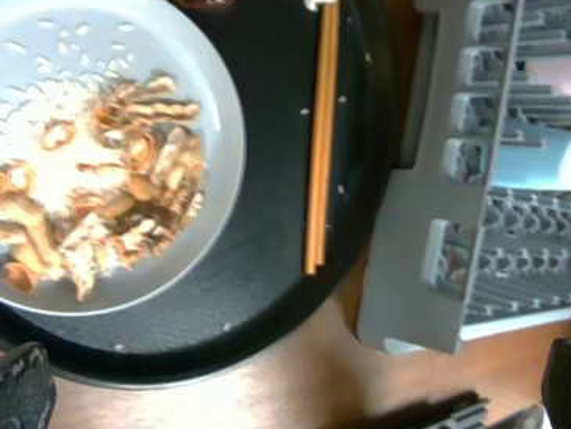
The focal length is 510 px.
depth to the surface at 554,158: 0.49 meters.
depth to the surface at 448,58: 0.44 meters.
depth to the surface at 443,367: 0.60 meters.
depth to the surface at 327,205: 0.43 meters.
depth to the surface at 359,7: 0.41 meters.
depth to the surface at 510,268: 0.54 meters.
